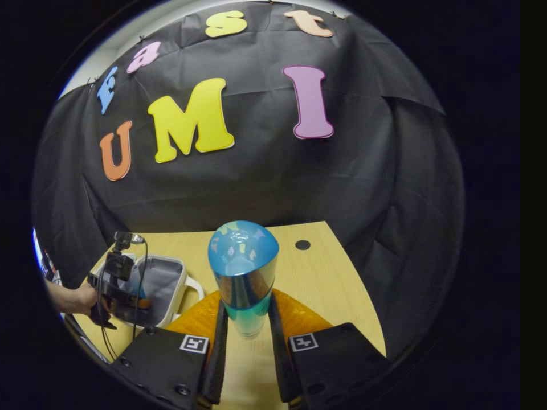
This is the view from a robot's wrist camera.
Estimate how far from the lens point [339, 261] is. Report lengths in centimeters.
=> 58.6 centimeters
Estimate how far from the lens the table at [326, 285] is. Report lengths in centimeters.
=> 49.3 centimeters
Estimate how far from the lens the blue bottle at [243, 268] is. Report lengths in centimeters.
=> 7.1 centimeters
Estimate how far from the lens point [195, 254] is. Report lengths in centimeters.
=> 65.5 centimeters
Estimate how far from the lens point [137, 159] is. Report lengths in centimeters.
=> 64.6 centimeters
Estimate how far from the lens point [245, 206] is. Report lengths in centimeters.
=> 76.6 centimeters
